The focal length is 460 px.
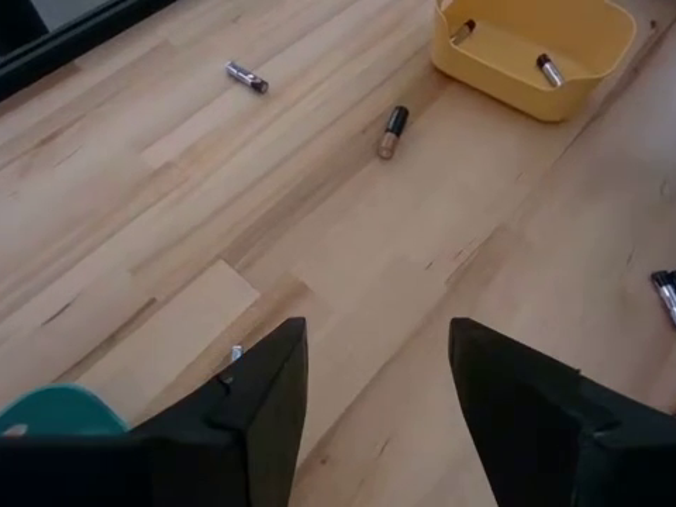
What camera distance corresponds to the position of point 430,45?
1.432 feet

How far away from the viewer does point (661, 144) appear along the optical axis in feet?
1.269

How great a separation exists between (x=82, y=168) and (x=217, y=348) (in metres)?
0.188

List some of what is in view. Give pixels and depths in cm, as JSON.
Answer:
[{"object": "yellow tray", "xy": [534, 51], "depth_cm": 43.0}, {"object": "green tray", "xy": [51, 413], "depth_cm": 23.5}]

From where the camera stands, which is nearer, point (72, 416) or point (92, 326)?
point (72, 416)

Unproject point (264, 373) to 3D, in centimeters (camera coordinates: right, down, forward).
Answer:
(-1.2, 2.0, 7.5)

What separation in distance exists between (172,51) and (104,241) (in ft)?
0.663

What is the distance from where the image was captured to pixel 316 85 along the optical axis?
40.7 centimetres

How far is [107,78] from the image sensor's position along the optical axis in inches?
15.84

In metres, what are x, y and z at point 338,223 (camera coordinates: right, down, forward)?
(0.000, -0.022, 0.340)

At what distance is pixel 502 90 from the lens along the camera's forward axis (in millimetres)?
386

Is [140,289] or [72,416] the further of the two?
[140,289]

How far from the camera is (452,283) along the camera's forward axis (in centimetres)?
32.1

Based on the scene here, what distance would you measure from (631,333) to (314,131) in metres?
0.278

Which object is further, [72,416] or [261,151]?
[261,151]

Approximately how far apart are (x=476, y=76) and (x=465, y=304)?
206 millimetres

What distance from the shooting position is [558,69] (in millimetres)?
415

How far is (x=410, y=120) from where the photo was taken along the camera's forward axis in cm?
39.1
